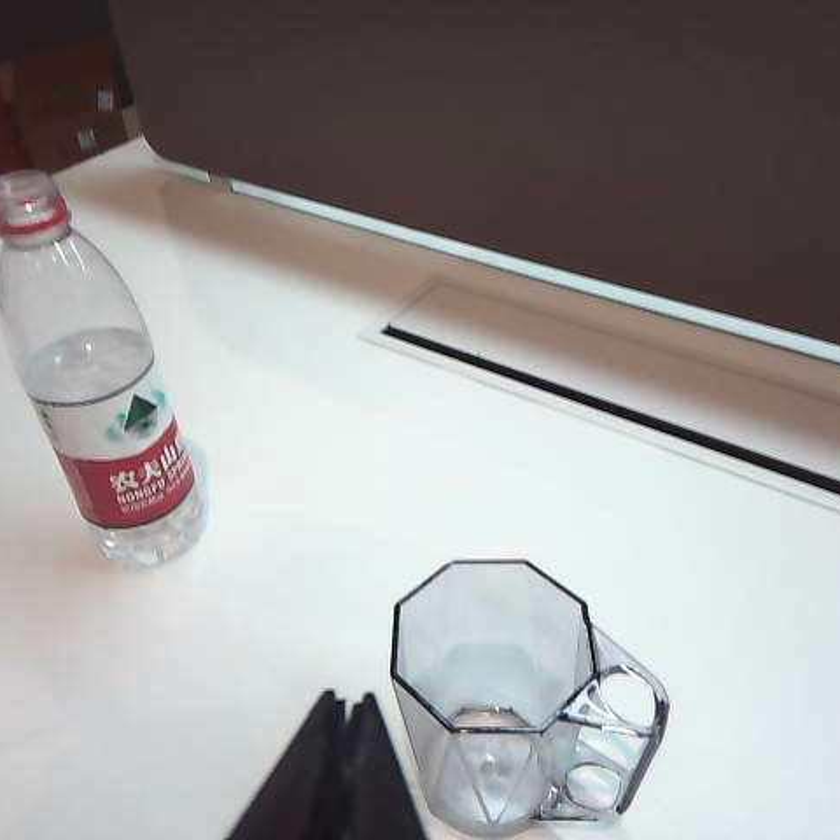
- Determine the length of the bottle.
- Maybe 224 mm.
- Report the depth value at the bottle.
- It's 371 mm away.
